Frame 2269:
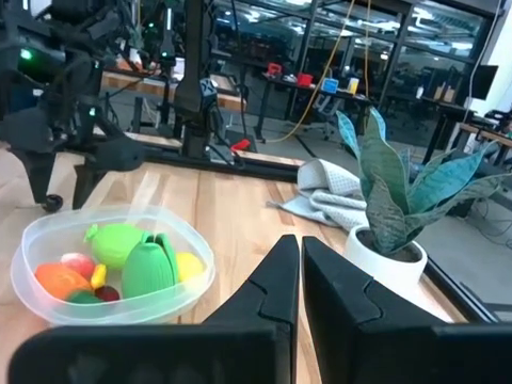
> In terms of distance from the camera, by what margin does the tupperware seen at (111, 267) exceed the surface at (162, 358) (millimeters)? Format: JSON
{"estimate_mm": 318}
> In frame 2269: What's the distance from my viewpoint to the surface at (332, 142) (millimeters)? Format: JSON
{"estimate_mm": 4424}
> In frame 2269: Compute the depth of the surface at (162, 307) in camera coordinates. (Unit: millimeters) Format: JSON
{"estimate_mm": 303}
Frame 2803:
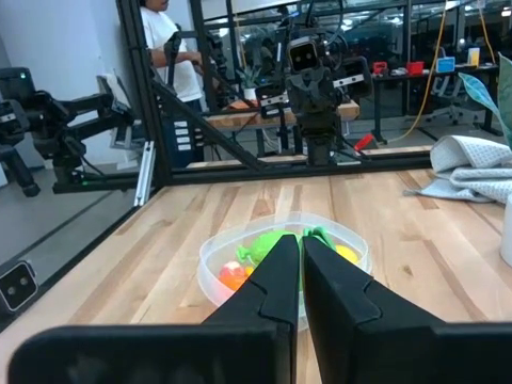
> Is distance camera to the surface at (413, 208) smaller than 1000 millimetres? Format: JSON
{"estimate": true}
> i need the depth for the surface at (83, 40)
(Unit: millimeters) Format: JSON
{"estimate_mm": 3477}
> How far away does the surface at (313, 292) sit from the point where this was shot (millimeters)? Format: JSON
{"estimate_mm": 85}
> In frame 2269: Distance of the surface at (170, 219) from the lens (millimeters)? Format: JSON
{"estimate_mm": 432}
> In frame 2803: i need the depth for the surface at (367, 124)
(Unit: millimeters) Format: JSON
{"estimate_mm": 4082}
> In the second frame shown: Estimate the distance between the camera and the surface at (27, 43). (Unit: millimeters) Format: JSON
{"estimate_mm": 3522}
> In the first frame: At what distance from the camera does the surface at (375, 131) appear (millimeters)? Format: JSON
{"estimate_mm": 353}
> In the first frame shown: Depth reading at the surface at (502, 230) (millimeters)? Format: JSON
{"estimate_mm": 2994}
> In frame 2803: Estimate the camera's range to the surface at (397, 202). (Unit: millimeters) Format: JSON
{"estimate_mm": 577}
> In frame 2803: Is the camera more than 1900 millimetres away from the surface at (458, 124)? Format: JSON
{"estimate": true}
